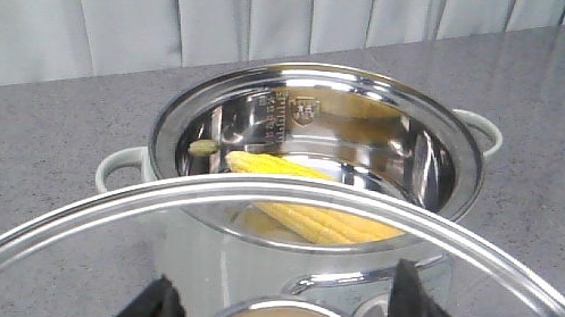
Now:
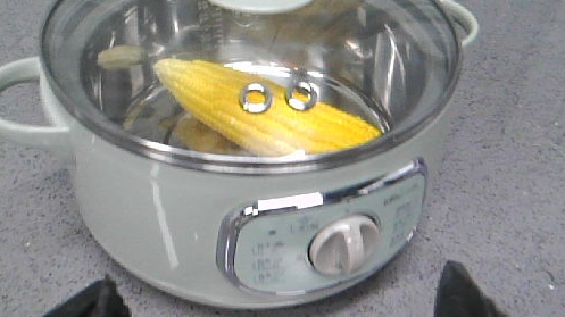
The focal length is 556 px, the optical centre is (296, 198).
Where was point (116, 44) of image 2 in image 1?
[203, 136]
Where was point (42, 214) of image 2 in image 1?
[122, 277]
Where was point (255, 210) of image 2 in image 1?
[309, 282]
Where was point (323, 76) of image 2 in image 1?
[368, 171]
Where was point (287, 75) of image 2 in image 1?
[337, 169]
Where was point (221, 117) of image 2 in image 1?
[279, 208]
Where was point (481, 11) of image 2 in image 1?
[510, 120]
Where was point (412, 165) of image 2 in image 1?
[440, 255]
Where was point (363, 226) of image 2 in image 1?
hidden
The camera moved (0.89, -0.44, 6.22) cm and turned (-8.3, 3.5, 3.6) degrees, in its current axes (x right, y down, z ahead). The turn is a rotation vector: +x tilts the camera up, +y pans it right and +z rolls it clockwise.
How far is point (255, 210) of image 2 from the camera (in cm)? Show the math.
Same point in image 1: (309, 282)
Lens distortion: small
With the camera's turn undone = (309, 282) rotated by (8.3, -3.5, -3.6) degrees = (278, 201)
Disparity in x = 278 − 255 = 23 px
Pixels from centre = 278 − 296 = -18 px
Depth = (focal length × move right − pixels from centre × move ahead) ÷ disparity = (556 × 0.89 − (-18) × 6.22) ÷ 23 = (494.84 − (-111.96)) ÷ 23 = 606.8 ÷ 23 = 26.4 cm
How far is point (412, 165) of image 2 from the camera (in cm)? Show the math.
Same point in image 1: (440, 255)
Lens distortion: small
With the camera's turn undone = (440, 255) rotated by (8.3, -3.5, -3.6) degrees = (405, 166)
Disparity in x = 405 − 412 = -7 px, too small to triangulate
Depth by eye ≈ 28.4 cm
